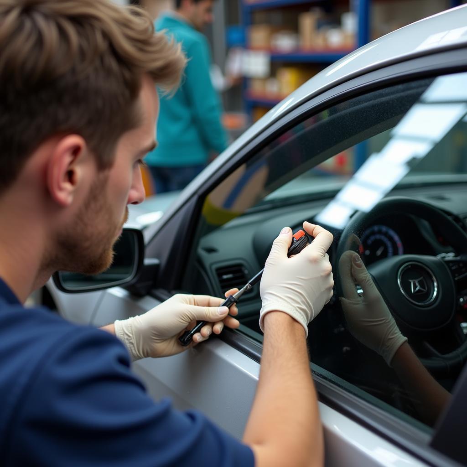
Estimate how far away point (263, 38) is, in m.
5.977
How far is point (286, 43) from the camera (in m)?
5.625
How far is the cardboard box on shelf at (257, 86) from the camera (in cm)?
637.5
